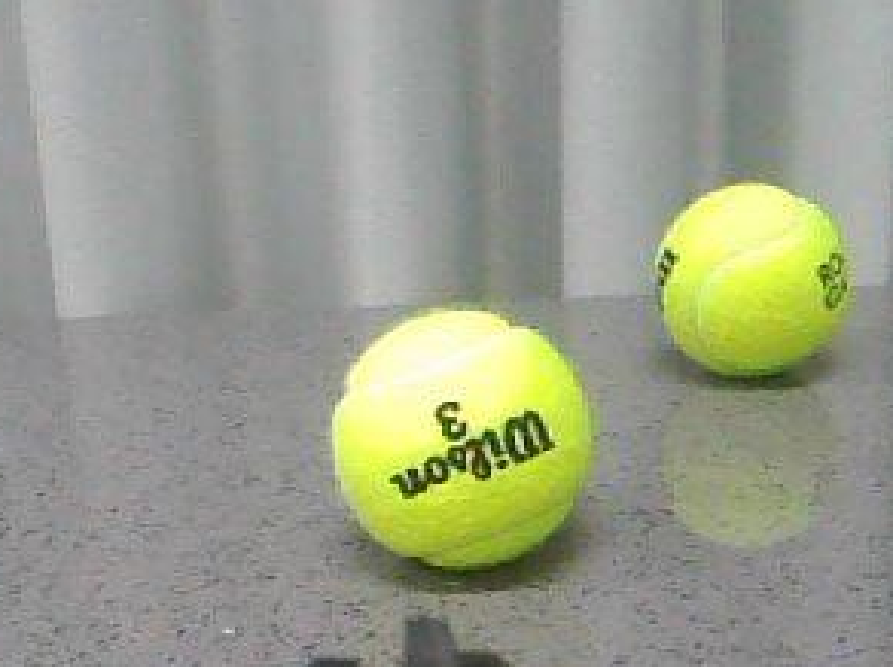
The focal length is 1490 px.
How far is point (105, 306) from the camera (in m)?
0.68
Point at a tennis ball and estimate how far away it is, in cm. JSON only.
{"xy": [464, 434], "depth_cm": 36.3}
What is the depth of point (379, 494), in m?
0.37
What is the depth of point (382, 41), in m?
0.63
